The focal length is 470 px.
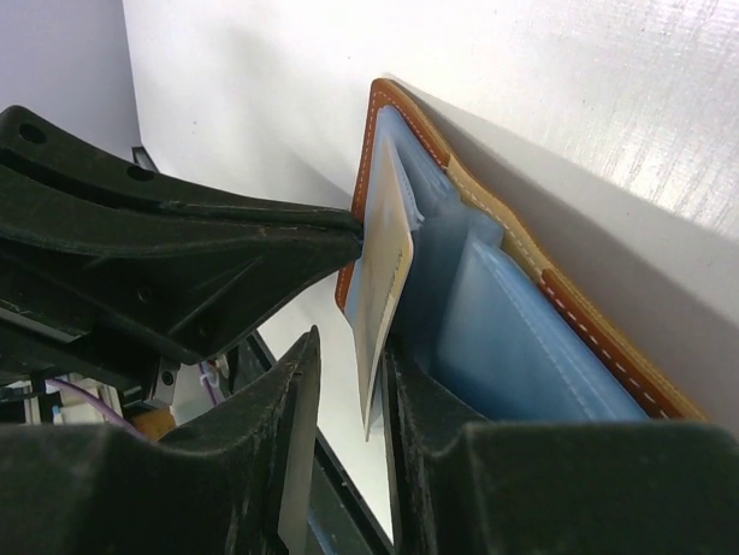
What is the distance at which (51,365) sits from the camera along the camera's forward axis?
0.565 ft

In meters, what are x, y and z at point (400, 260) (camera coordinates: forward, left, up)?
(0.118, -0.008, 0.004)

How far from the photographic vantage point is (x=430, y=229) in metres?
0.121

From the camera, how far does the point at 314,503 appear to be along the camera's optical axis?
1.060ft

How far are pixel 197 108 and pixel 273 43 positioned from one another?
150mm

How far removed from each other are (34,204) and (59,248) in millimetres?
14

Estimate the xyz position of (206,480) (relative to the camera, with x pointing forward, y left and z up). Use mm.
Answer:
(47, 16, -20)

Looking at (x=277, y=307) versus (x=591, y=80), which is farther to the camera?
(x=277, y=307)

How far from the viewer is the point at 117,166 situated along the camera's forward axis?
0.160 meters

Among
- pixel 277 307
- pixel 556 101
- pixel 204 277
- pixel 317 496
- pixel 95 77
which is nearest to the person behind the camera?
pixel 556 101

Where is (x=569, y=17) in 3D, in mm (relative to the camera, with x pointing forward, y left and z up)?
(101, -43, 56)

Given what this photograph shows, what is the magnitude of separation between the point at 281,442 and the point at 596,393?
0.183ft

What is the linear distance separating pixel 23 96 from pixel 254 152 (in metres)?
0.451

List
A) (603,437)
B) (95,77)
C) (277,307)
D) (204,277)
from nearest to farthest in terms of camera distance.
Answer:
(603,437), (204,277), (277,307), (95,77)

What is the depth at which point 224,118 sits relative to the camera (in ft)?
0.997

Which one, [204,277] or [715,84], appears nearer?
[715,84]

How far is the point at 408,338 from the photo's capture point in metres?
0.140

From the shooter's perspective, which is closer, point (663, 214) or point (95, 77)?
point (663, 214)

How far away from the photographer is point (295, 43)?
0.673 ft

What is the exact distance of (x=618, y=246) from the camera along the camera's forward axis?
0.103 m

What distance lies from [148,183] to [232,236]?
0.036 m

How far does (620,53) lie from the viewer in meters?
0.094

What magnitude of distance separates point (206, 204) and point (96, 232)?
0.037 m
